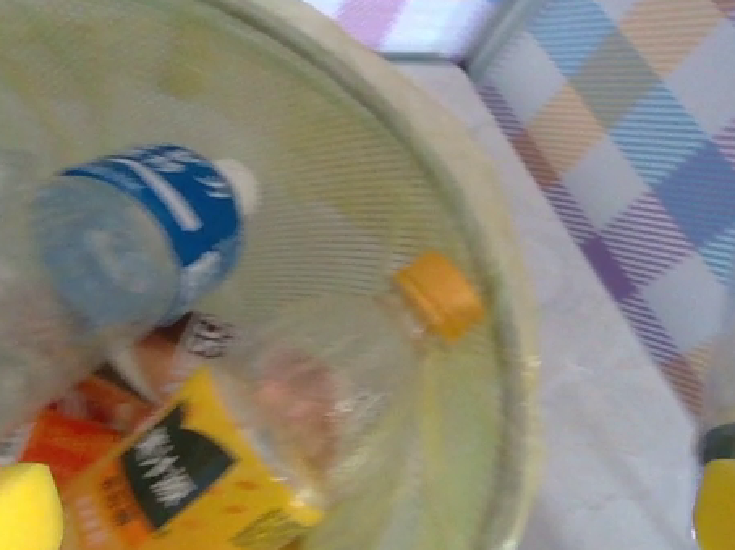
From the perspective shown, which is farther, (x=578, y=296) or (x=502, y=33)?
(x=502, y=33)

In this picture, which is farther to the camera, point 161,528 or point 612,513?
point 612,513

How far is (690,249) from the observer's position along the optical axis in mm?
711

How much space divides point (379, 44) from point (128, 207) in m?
0.628

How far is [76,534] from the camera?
0.178 m

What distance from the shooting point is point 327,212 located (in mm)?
281

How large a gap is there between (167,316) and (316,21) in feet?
0.419

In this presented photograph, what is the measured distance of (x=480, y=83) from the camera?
2.900 feet

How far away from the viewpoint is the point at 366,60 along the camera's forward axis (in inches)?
9.75

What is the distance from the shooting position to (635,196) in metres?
0.749

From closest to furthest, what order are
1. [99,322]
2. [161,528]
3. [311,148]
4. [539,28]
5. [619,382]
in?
[161,528] < [99,322] < [311,148] < [619,382] < [539,28]

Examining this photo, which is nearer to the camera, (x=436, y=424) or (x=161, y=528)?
(x=161, y=528)

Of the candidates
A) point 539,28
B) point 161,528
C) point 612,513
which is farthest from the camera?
point 539,28

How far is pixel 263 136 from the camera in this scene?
10.91 inches

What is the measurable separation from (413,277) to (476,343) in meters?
0.031

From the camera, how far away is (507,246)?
0.225 metres

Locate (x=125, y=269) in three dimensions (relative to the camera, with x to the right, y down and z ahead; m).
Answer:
(-0.076, -0.002, 0.201)

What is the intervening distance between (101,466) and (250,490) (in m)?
0.048

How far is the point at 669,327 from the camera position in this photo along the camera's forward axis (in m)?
0.747

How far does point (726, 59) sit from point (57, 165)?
647 mm

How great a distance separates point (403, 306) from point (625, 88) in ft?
2.104

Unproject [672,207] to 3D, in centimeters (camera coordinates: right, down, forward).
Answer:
(34.8, -7.7, 71.7)

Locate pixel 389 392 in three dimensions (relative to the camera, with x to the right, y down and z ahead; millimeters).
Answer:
(7, 36, 198)
